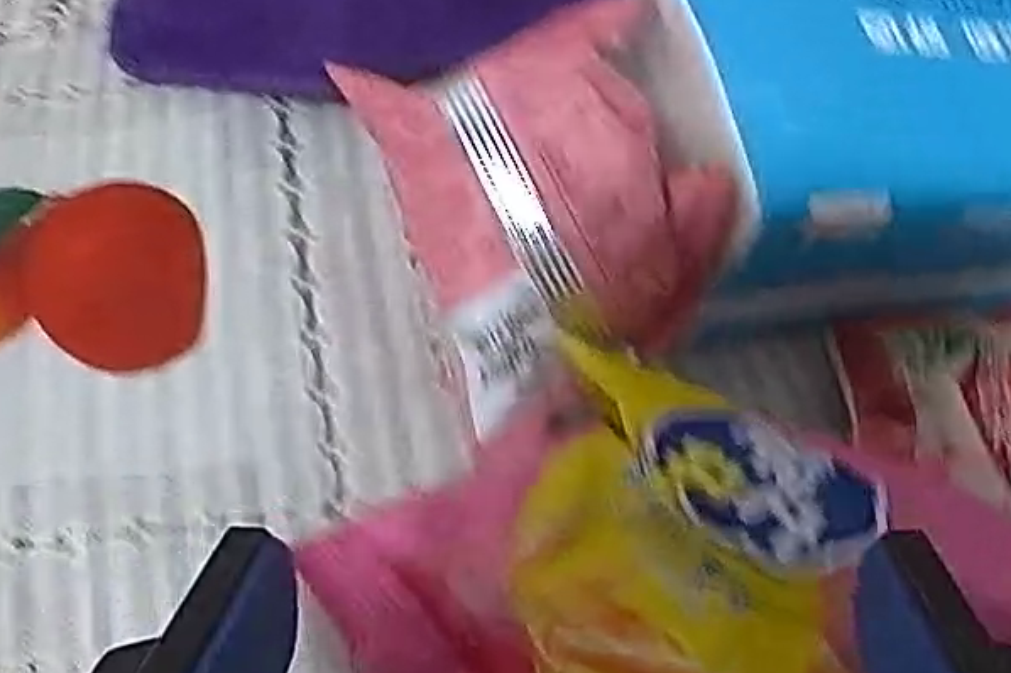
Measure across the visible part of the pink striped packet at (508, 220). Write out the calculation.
Physical size ≈ 5.4 cm
Endpoints: (412, 258), (669, 157)
Size in pixels = √((669 - 412)² + (258 - 157)²) = 276 px
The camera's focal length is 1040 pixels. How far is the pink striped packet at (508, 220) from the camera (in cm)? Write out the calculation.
Distance = focal length × physical size / size in pixels = 1040 × 5.4 / 276 = 20.3 cm
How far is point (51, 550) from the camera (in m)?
0.18
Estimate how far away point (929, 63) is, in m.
0.21
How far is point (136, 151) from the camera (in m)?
0.23
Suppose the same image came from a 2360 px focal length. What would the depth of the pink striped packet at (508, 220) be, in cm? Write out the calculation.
Distance = focal length × physical size / size in pixels = 2360 × 5.4 / 276 = 46.2 cm
